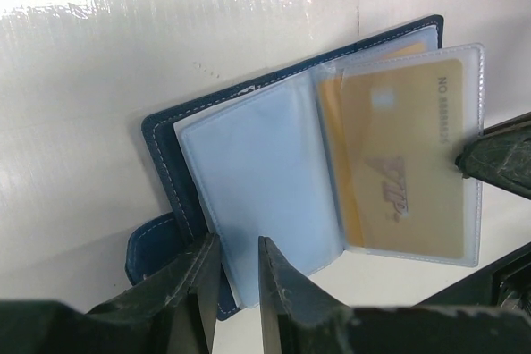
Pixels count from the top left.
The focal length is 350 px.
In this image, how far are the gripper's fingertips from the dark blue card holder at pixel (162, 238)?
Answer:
3.2 cm
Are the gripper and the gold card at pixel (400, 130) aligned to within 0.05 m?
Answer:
no
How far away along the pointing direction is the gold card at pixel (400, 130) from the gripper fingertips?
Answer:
3.0 cm
